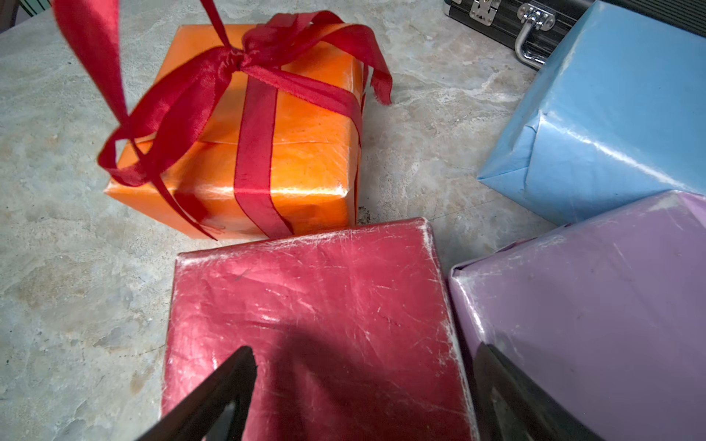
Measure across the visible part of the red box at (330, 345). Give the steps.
Actual span ≈ 12.8 cm
Opposite edges: (165, 369), (454, 327)
Apparent span = √((454 - 165)² + (369 - 327)²) = 292 px
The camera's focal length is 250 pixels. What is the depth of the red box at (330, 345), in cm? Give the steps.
Distance from the camera = focal length × actual span / apparent span = 250 × 12.8 / 292 = 11.0 cm
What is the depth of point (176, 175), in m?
0.14
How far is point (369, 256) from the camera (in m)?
0.12
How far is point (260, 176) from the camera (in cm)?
13.7
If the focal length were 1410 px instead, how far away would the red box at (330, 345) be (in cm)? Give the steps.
Distance from the camera = focal length × actual span / apparent span = 1410 × 12.8 / 292 = 61.8 cm
